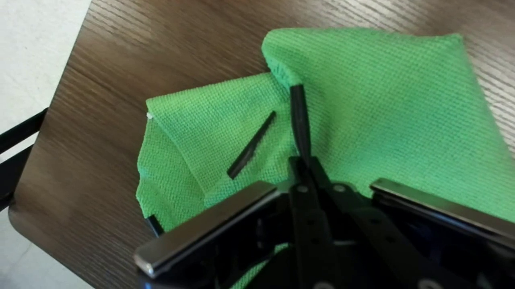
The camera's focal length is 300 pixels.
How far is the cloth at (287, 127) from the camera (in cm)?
18.6
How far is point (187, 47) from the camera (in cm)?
21.3
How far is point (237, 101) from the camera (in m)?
0.192
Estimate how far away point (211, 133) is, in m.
0.199
